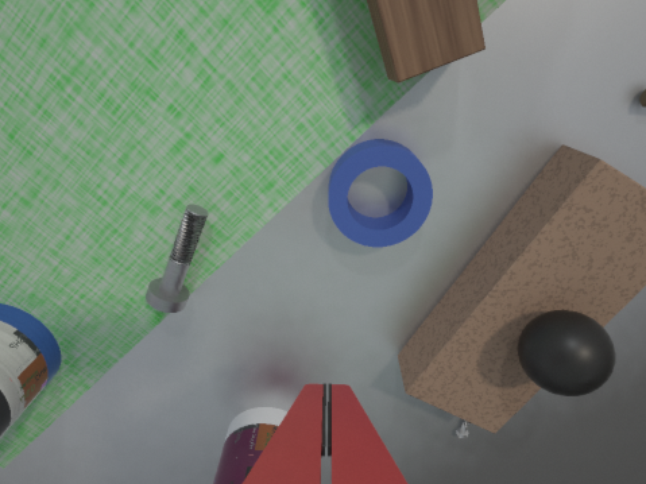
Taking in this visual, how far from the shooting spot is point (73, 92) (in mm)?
215

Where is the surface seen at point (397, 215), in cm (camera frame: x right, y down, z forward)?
(3.8, -1.4, 22.7)

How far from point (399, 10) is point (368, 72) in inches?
1.70

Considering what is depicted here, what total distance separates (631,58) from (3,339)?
35.4 centimetres

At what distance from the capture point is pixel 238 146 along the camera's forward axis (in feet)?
0.732

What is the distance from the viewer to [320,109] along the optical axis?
8.48 inches

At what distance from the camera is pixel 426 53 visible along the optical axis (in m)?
0.172

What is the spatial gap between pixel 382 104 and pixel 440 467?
25.8 centimetres

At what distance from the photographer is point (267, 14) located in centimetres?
20.0

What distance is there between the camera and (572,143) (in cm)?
21.9

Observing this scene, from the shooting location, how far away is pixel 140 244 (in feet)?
0.805

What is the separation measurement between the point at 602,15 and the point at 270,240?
0.187 m

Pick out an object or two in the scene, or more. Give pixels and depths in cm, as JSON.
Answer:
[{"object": "box", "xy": [534, 270], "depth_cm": 20.7}, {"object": "ball", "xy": [567, 352], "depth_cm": 18.3}, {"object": "bolt", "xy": [178, 264], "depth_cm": 23.0}, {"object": "block", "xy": [421, 7], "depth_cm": 16.6}]

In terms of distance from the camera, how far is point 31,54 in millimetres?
209

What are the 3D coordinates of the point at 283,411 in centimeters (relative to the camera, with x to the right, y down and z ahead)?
(-2.7, 11.8, 29.0)
